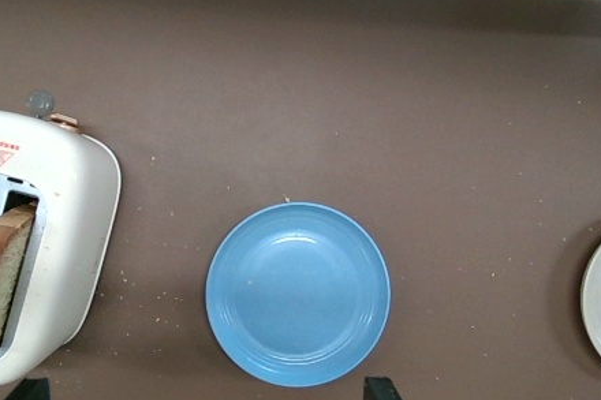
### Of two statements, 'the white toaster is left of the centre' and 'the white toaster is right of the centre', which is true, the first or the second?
the first

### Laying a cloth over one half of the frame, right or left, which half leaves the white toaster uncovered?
right

